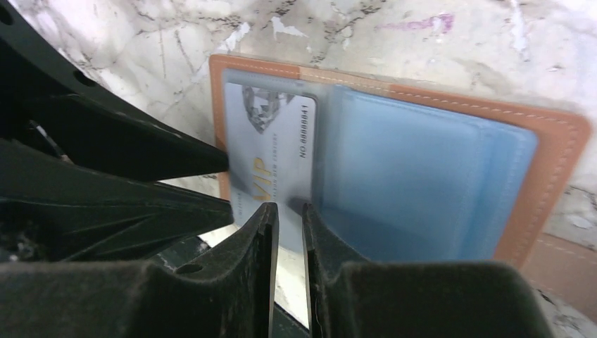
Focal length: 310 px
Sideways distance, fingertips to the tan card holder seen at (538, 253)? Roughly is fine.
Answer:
9cm to the right
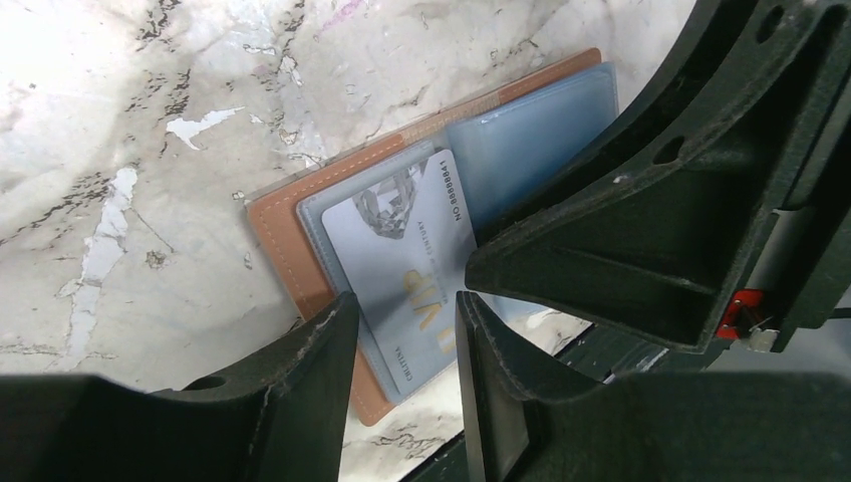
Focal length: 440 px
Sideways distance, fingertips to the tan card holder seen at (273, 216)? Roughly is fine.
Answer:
4cm to the left
